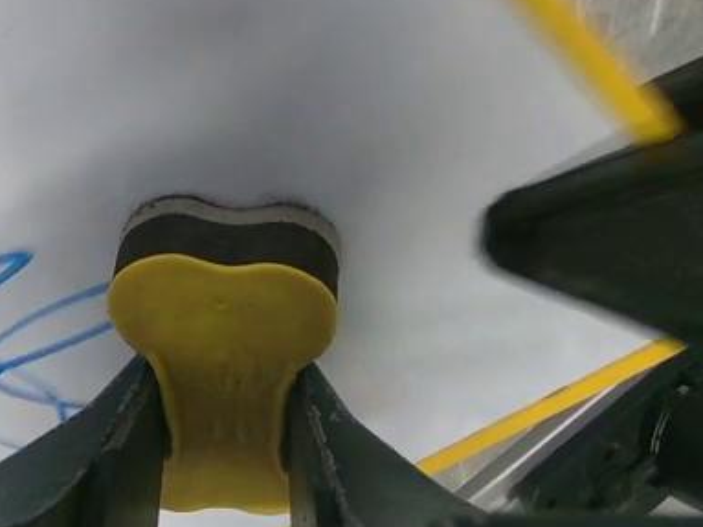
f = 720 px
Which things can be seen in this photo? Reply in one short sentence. A yellow and black eraser, dark gripper fingers, and a white board with blue marks and yellow edging are in view.
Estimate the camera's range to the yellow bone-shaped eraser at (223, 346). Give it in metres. 0.119
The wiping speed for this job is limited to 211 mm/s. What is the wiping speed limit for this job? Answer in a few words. 211 mm/s
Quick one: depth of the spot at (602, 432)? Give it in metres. 0.364
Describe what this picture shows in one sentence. Dark gripper fingers hold a yellow-handled eraser against a white surface that has blue scribbles on it.
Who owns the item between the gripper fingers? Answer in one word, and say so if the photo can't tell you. Unknown
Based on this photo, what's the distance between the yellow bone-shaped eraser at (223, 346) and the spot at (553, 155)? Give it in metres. 0.062
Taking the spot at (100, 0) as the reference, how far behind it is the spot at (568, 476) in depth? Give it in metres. 0.260
